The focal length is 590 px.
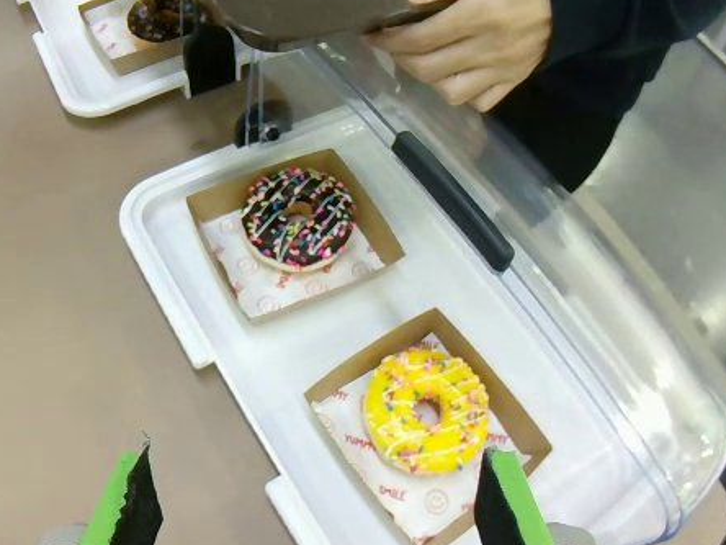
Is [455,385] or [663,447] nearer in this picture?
[663,447]

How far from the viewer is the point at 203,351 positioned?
0.418 metres

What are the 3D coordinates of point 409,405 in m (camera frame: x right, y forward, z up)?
(0.034, 0.413, -0.093)

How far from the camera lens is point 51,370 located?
41.6cm

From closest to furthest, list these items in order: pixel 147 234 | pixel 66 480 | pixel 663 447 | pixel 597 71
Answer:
pixel 663 447 → pixel 66 480 → pixel 147 234 → pixel 597 71

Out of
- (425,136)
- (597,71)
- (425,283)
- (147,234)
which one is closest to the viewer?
(425,136)

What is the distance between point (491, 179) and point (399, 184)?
0.230 meters

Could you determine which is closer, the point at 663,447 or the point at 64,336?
the point at 663,447

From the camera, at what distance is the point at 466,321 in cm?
49.0

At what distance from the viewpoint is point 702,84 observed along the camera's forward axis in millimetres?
2436

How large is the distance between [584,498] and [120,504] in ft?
1.354

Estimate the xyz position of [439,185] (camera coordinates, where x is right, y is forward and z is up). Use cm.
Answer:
(4.0, 30.8, 4.5)

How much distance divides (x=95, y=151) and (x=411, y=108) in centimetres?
34.0

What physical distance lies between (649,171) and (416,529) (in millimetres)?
2017

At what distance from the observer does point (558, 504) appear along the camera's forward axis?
1.381 feet

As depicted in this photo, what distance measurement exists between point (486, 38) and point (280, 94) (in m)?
0.324

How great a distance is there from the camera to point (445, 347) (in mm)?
456

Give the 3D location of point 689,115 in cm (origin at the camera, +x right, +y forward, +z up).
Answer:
(143.5, 227.1, 69.1)

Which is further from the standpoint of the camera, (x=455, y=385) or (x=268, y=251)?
(x=268, y=251)

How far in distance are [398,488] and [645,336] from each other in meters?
0.207

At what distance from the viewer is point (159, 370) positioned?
17.00 inches

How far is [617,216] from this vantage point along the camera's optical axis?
6.155 feet

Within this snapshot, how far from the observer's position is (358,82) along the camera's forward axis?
14.09 inches
